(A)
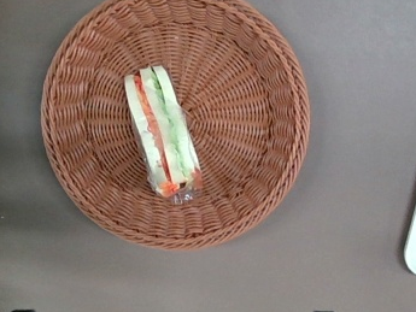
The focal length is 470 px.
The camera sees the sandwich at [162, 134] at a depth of 47.6cm.
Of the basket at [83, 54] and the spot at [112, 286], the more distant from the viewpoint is the spot at [112, 286].
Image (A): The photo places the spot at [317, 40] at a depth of 54.2cm.
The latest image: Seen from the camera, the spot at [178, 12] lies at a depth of 51.2cm.
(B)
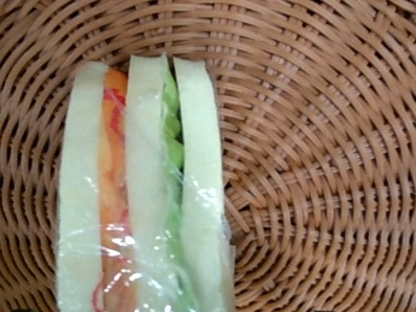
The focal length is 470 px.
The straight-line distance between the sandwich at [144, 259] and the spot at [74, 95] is 5.9cm.
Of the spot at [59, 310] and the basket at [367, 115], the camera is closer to the spot at [59, 310].
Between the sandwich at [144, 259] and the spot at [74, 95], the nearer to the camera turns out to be the sandwich at [144, 259].
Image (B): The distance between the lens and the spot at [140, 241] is 13.1cm.
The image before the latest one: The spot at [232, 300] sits 61.3cm from the camera.
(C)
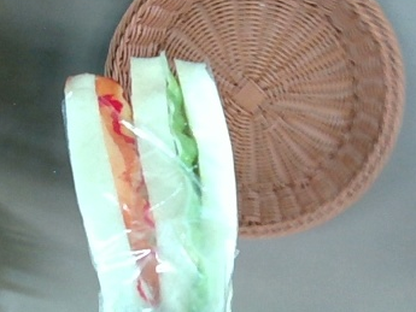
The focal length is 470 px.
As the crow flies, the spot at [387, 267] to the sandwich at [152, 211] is 49.2cm.
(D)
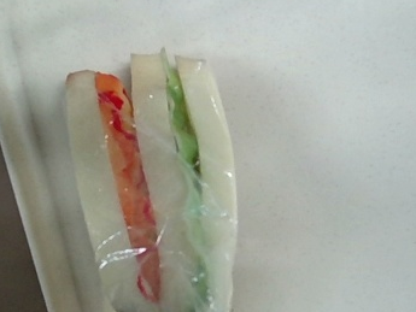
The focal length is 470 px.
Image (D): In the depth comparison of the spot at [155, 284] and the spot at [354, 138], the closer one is the spot at [155, 284].
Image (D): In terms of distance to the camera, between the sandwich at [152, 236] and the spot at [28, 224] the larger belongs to the spot at [28, 224].
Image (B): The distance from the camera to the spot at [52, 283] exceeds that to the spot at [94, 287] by 8.1cm.
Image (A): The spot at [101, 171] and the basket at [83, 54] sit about 13.8cm from each other.
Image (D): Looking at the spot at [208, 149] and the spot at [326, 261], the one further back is the spot at [326, 261].
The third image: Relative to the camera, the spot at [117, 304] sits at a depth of 12.6cm.
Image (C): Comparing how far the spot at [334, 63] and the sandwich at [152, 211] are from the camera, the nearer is the sandwich at [152, 211].
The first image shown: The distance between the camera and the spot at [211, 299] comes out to 61.3cm.
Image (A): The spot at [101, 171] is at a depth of 56.3cm.
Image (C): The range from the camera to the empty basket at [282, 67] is 47.7cm.
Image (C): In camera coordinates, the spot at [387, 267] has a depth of 55.3cm.
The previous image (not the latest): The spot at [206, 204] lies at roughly 13.8cm from the camera.
